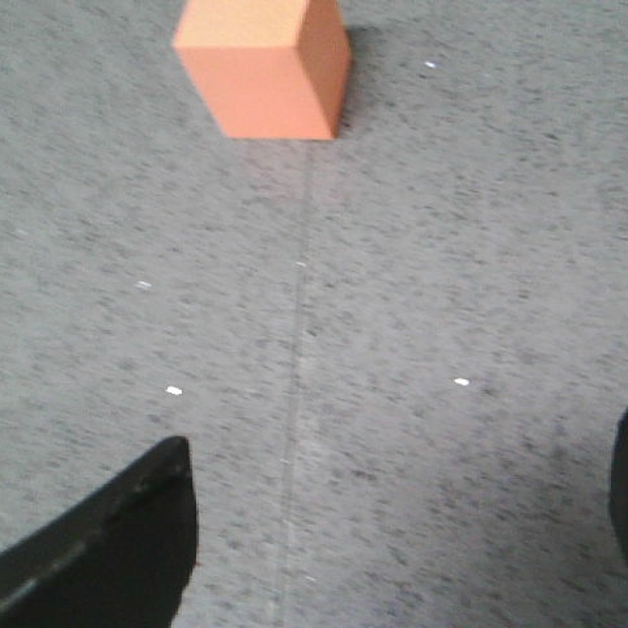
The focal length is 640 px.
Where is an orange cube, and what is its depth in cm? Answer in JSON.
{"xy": [266, 62], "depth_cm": 29.0}
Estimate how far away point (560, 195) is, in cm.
29.7
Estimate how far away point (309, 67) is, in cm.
29.7
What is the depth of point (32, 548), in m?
0.08
